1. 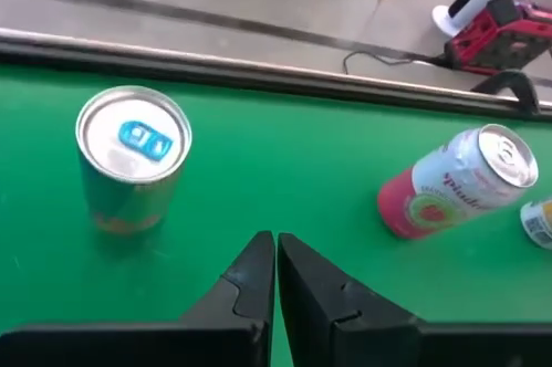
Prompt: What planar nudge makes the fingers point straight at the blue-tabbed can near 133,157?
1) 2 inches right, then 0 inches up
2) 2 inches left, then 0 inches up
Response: 2

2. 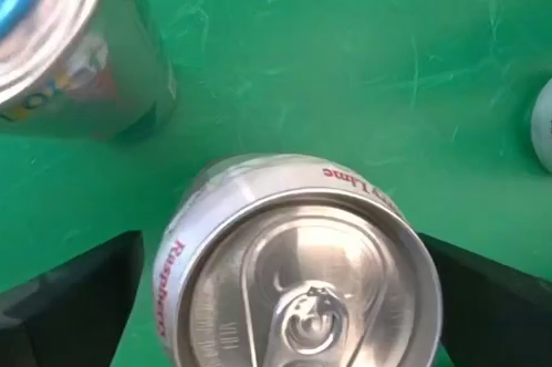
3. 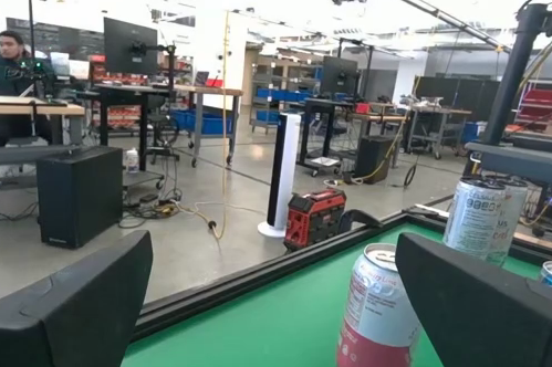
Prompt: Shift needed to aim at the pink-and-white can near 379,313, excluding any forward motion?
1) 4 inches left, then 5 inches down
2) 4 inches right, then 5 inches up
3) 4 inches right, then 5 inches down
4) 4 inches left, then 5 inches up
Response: 3

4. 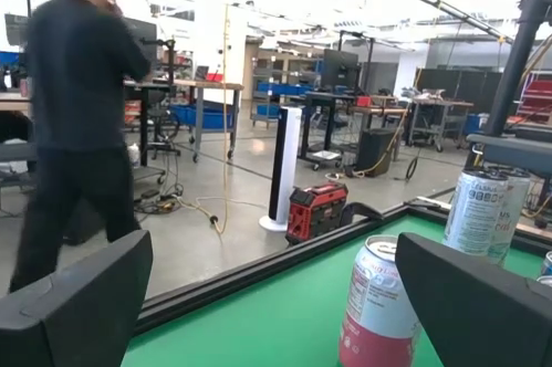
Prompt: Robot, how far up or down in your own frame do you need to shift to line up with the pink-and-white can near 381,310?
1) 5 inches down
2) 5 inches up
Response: 1

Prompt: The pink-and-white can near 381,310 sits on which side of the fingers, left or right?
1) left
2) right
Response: 2

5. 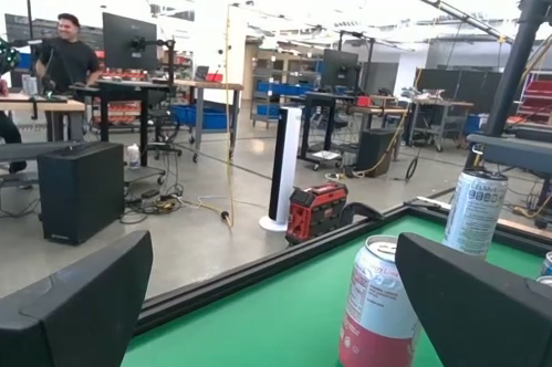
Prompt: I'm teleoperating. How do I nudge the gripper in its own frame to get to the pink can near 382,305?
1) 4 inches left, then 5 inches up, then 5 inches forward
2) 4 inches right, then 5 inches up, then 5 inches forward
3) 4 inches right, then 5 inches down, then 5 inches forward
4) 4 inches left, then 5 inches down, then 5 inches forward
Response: 3

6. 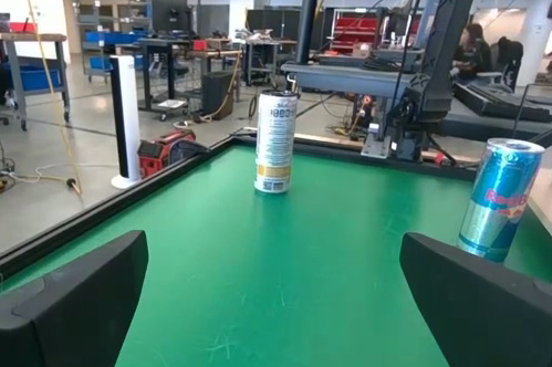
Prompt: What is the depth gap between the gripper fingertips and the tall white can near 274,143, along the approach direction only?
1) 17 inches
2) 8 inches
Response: 1

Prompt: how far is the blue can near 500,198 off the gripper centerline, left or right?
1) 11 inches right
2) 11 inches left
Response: 1

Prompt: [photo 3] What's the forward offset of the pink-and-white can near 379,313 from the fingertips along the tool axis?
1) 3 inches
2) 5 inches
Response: 2

